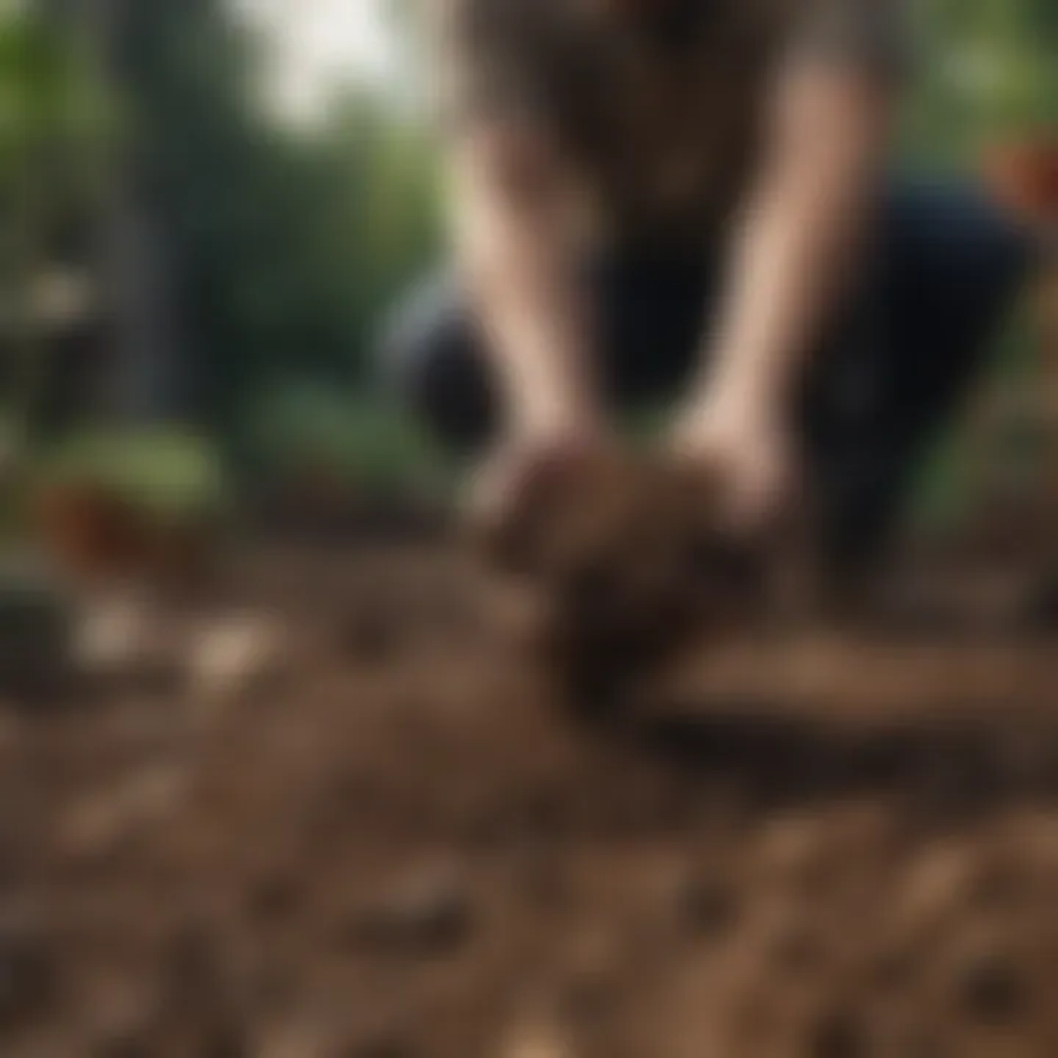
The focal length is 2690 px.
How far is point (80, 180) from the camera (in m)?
2.356
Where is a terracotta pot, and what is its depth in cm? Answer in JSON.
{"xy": [115, 537], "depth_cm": 235.0}
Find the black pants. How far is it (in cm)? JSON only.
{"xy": [844, 384], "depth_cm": 238.8}
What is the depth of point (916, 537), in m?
2.385
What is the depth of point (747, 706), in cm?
242.3
